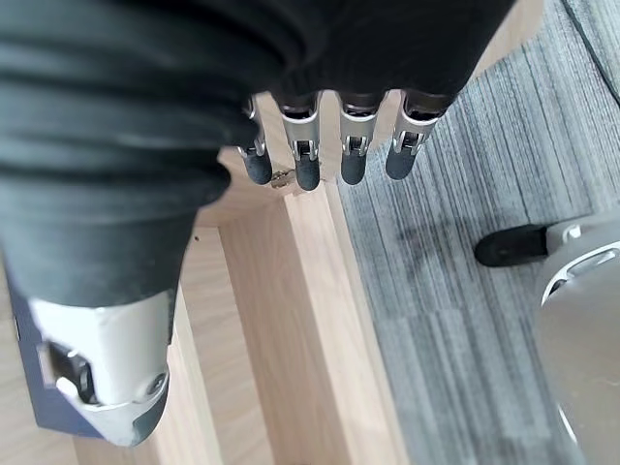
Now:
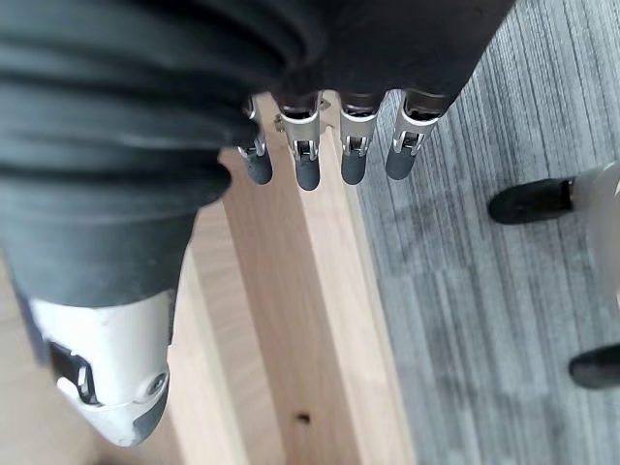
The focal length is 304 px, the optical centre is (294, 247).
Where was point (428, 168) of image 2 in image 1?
[415, 216]
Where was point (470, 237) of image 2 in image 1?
[460, 280]
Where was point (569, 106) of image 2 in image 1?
[541, 157]
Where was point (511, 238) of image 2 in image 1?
[499, 280]
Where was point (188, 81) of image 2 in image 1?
on the gripper
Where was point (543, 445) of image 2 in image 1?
out of view
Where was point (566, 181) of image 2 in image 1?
[544, 228]
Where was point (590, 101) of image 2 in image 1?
[561, 153]
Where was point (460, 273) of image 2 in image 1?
[453, 314]
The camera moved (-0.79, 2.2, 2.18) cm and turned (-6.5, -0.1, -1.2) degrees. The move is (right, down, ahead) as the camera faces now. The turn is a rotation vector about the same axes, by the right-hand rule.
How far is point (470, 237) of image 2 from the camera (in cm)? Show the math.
In image 1: (460, 280)
Lens distortion: small
Without the rotation = (460, 280) rotated by (6.5, 0.1, 1.2) degrees = (459, 249)
Parallax in y = 249 - 237 = 12 px
Pixels from centre = 249 - 247 = 2 px
Depth = (focal length × move down - pixels from centre × move ahead) / parallax = (304 × 2.2 - 2 × 2.18) / 12 = (668.8 - 4.36) / 12 = 664.44 / 12 = 55.4 cm
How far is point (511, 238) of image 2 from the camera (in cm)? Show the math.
In image 1: (499, 280)
Lens distortion: small
Without the rotation = (499, 280) rotated by (6.5, 0.1, 1.2) degrees = (498, 250)
Parallax in x = 498 - 511 = -13 px
Pixels from centre = 498 - 294 = 204 px
Depth = (focal length × move right - pixels from centre × move ahead) / parallax = (304 × (-0.79) - 204 × 2.18) / (-13) = (-240.16 - 444.72) / (-13) = -684.88 / (-13) = 52.7 cm
